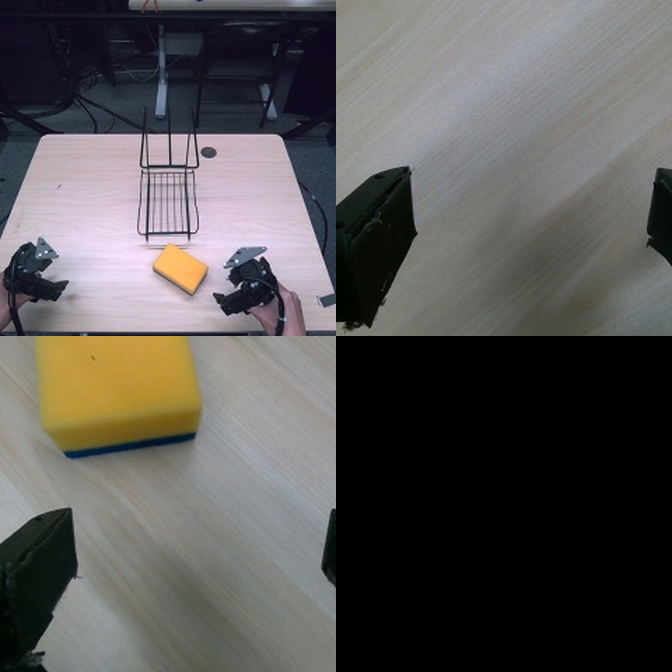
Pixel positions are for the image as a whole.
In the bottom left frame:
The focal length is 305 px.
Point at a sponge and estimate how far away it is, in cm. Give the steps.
Pixel: (117, 388)
Edge pixels: (39, 398), (198, 387)
Apparent span = sqrt((198 - 39)^2 + (398 - 387)^2) = 159 px
Actual span ≈ 7.0 cm
Depth = focal length * actual span / apparent span = 305 * 7.0 / 159 = 13.4 cm
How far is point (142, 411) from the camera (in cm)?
13.0
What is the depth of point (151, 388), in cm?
13.2
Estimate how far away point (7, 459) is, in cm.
16.0
